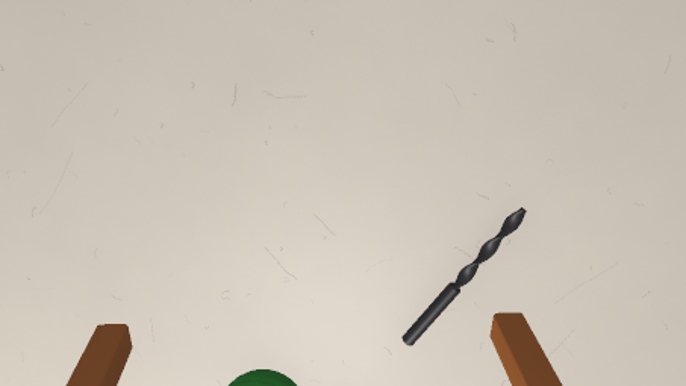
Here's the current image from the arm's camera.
range to pixel [626, 220] = 192 mm
pixel [165, 43] camera distance = 200 mm
Distance (pixel [444, 339], pixel [2, 112]) = 211 mm
pixel [435, 180] z distance from camera = 199 mm
distance camera to pixel [444, 339] = 219 mm
viewer distance to pixel [2, 112] = 222 mm
pixel [156, 212] distance to camera = 224 mm
sensor-to-pixel [356, 64] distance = 191 mm
